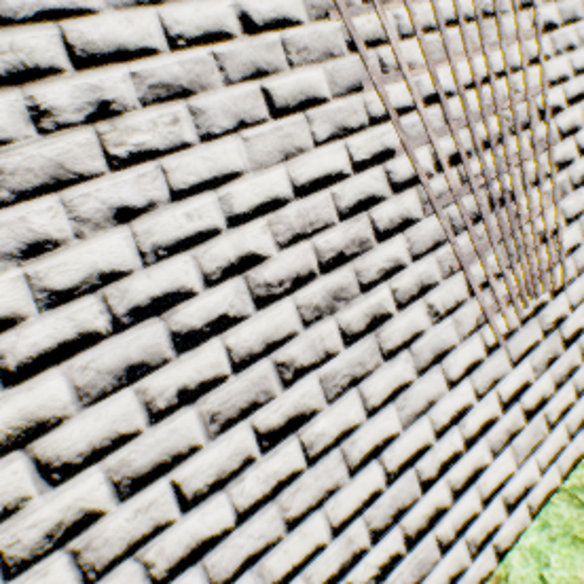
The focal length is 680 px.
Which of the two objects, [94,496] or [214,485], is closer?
[94,496]

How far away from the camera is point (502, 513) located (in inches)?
100.0

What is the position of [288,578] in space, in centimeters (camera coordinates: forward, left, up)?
(189, 1, -75)

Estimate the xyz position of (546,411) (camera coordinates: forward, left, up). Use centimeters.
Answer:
(275, -102, -46)

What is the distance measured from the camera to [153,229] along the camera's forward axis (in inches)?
63.2

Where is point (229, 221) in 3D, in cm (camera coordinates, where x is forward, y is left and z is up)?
(175, 16, 19)

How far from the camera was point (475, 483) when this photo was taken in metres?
2.43

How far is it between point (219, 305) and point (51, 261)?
0.44m

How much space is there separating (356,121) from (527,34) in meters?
1.12

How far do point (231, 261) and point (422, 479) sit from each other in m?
1.02

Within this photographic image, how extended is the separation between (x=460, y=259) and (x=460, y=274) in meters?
0.07

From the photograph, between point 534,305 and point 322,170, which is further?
point 534,305

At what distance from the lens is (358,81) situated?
205cm

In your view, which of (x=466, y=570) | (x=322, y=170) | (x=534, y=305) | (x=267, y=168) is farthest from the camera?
(x=534, y=305)

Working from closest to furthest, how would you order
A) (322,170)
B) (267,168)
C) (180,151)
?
(180,151)
(267,168)
(322,170)

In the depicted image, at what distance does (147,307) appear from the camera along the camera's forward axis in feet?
5.25

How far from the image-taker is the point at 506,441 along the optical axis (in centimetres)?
256

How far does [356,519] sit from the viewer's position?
2.05 metres

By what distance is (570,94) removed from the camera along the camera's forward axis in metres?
2.93

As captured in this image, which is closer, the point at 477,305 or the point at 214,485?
the point at 214,485

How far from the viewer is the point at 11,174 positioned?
1392mm

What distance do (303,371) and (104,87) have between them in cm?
91

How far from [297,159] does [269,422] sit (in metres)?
0.72
